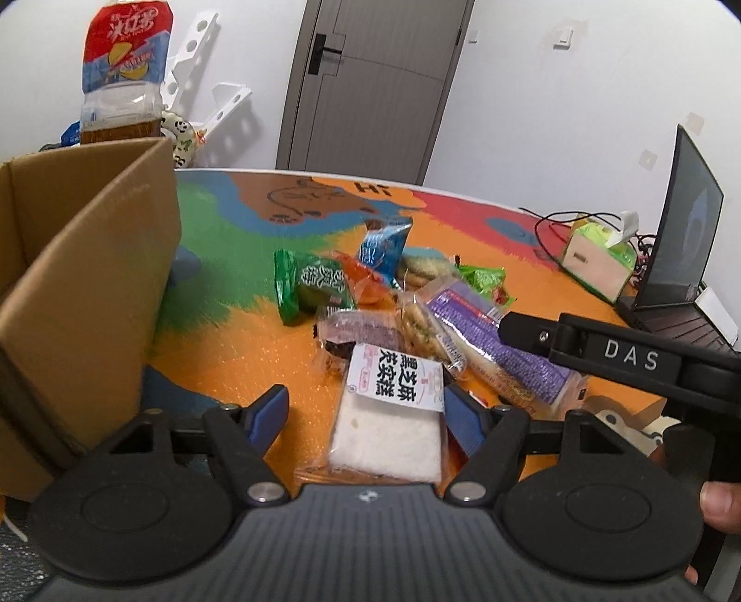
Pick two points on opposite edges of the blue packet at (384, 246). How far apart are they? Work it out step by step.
Physical span ≈ 3.1 cm
Edge pixels: (363, 239), (402, 252)
Apparent span = √((402 - 363)² + (252 - 239)²) = 41 px
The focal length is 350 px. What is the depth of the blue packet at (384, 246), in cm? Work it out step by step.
Depth = focal length × physical span / apparent span = 350 × 3.1 / 41 = 26.5 cm
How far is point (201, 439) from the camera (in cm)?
8.7
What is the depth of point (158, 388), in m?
0.152
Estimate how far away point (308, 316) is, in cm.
22.4
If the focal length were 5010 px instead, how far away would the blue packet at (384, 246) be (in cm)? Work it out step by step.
Depth = focal length × physical span / apparent span = 5010 × 3.1 / 41 = 378.8 cm
